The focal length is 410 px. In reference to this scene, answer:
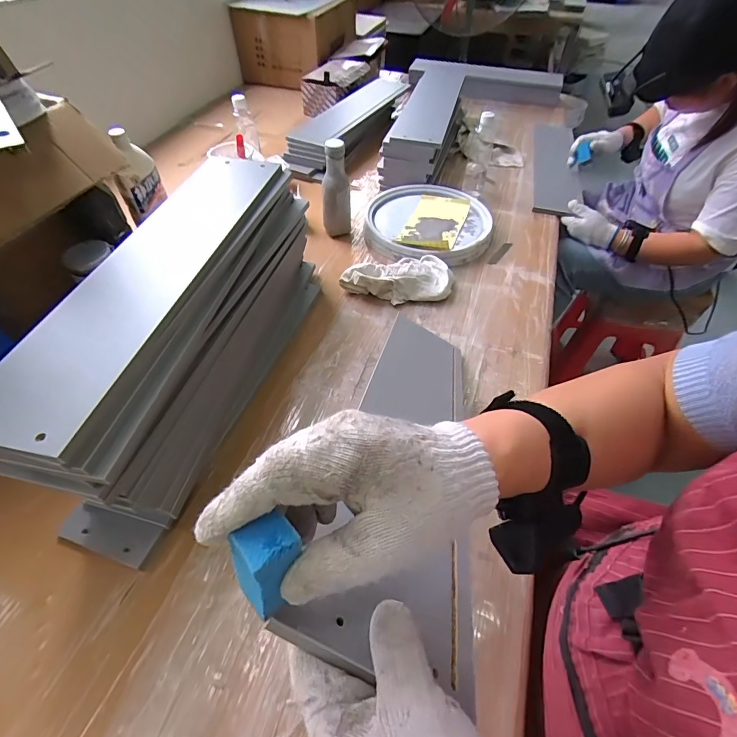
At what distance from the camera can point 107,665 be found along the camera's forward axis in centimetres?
44.7

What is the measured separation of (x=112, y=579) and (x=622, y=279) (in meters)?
1.301

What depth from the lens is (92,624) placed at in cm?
47.1

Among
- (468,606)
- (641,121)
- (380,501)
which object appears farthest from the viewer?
(641,121)

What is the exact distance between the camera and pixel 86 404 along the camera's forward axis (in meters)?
0.632

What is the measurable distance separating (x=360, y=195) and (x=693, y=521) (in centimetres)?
117.1

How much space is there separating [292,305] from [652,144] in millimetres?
1086

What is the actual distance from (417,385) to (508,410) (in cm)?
49.7

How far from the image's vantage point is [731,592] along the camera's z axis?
0.663ft

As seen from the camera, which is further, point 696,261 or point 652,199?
point 652,199

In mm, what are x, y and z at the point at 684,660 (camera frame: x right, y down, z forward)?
(162, 150, 208)

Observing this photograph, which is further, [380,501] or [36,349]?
[36,349]

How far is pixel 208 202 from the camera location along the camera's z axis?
723 mm

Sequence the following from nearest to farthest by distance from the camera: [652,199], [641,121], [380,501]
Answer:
1. [380,501]
2. [652,199]
3. [641,121]

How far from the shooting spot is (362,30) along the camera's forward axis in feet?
6.909

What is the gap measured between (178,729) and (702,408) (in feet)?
1.790

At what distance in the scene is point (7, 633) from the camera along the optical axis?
0.469 m

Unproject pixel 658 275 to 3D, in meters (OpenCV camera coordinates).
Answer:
(0.789, -0.254, 1.106)

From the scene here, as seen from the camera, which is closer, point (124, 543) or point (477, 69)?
point (124, 543)

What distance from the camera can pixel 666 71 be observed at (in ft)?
2.749

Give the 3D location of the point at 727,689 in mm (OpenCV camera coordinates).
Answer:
(166, 148, 188)

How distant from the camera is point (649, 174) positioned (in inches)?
43.34

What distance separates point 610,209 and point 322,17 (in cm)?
134.2
